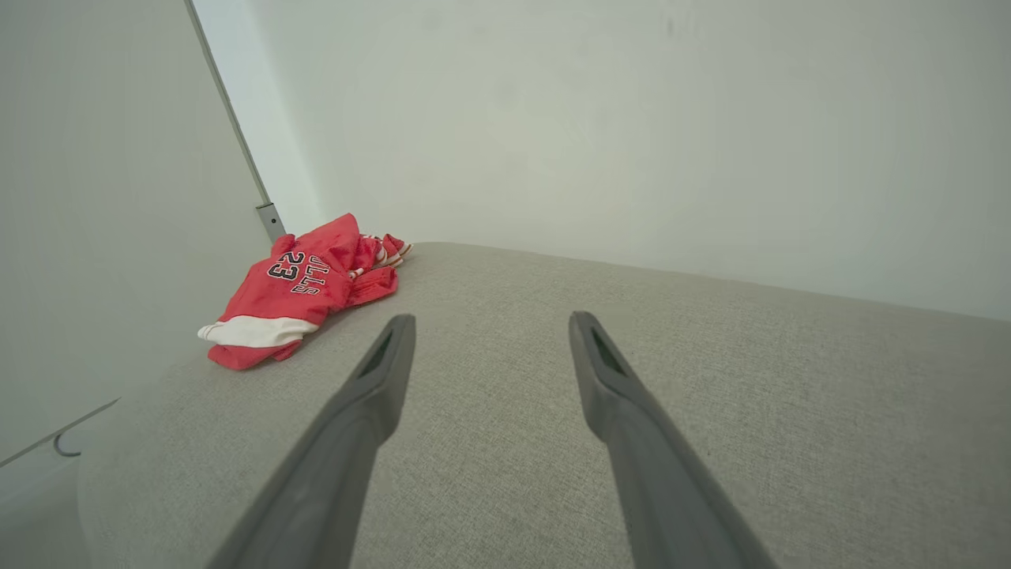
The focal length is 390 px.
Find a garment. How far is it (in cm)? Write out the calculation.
Position in the image: (321, 275)
Endpoints: (213, 341), (377, 239)
Size in pixels = sqrt((377 - 213)^2 + (341 - 239)^2) = 193 px
True size: about 20.5 cm
Distance from the camera = focal length * true size / size in pixels = 390 * 20.5 / 193 = 41.4 cm
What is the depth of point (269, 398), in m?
0.328
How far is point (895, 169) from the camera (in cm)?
38.7
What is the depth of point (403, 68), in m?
0.710
